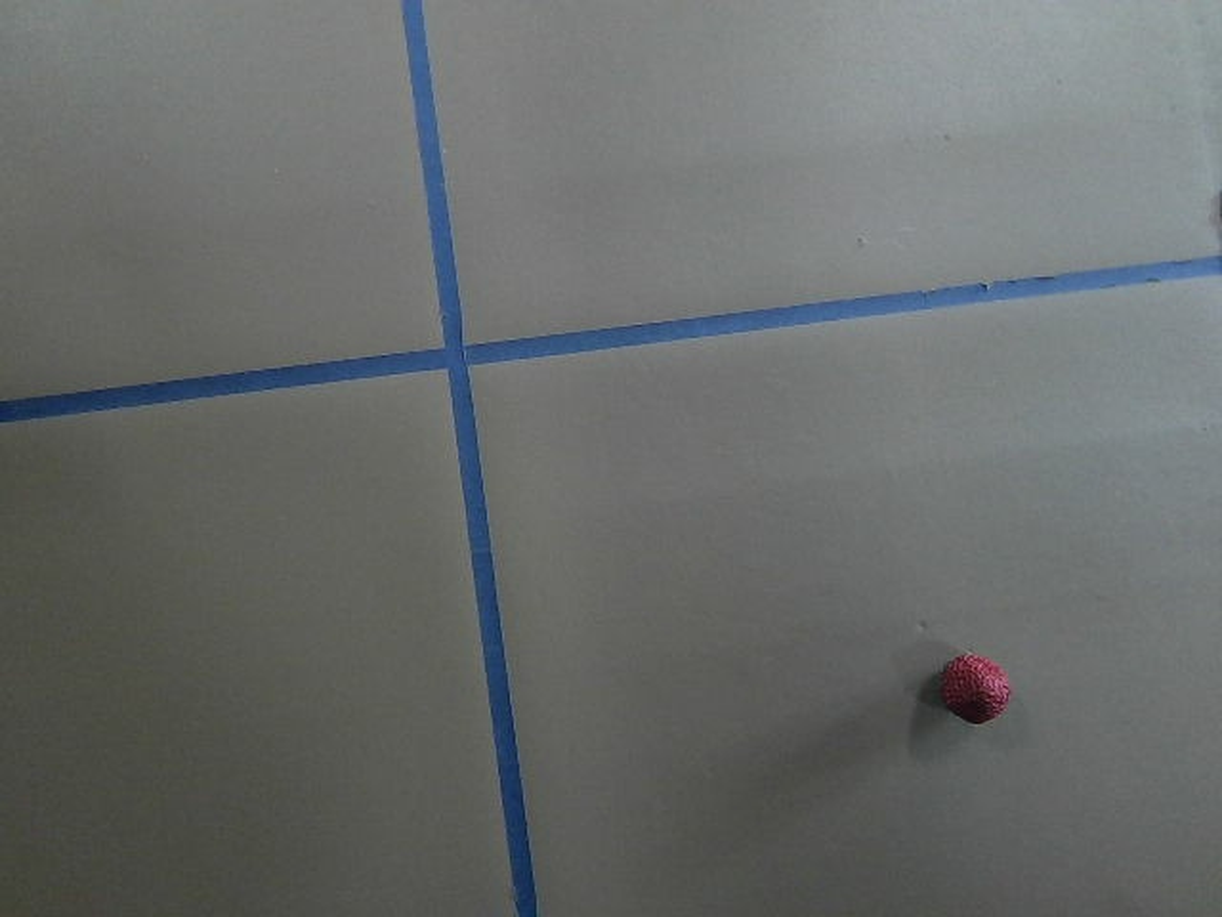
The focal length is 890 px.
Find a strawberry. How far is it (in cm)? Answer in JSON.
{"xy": [974, 688], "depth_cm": 39.7}
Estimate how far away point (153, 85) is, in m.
0.423
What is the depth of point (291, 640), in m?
0.410
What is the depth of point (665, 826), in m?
0.415
